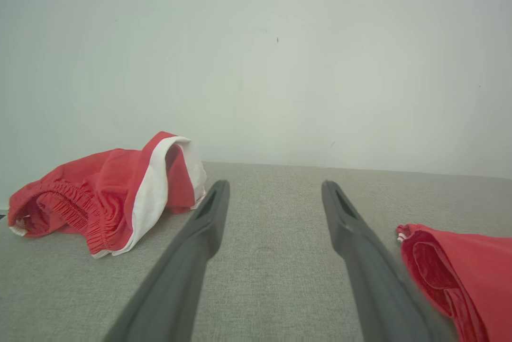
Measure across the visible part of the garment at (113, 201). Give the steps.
Actual size ≈ 22.4 cm
Edge pixels: (16, 234), (204, 171)
Size in the image = √((204 - 16)² + (234 - 171)²) = 198 px
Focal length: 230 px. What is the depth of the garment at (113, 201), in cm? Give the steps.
Distance = focal length · actual size / size in the image = 230 · 22.4 / 198 = 26.0 cm
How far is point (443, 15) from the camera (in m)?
0.54
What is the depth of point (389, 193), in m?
0.40
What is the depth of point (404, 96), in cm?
61.3
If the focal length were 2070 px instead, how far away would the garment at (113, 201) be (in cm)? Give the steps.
Distance = focal length · actual size / size in the image = 2070 · 22.4 / 198 = 234.2 cm
